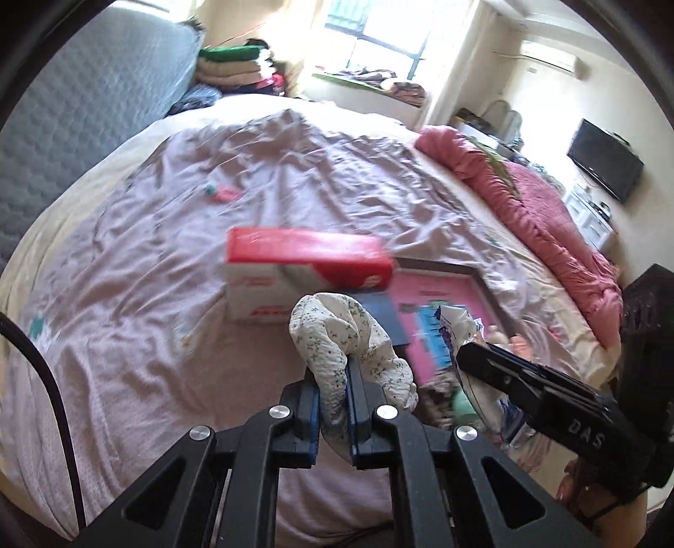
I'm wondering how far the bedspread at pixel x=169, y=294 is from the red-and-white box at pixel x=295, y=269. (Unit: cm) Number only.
15.9
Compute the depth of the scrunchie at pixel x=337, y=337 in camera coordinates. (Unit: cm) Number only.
10.8
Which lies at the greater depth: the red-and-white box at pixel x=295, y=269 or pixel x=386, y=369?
red-and-white box at pixel x=295, y=269
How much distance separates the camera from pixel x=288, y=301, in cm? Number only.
25.8
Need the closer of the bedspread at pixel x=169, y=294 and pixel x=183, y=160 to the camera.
bedspread at pixel x=169, y=294
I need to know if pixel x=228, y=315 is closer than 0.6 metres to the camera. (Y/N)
Y.
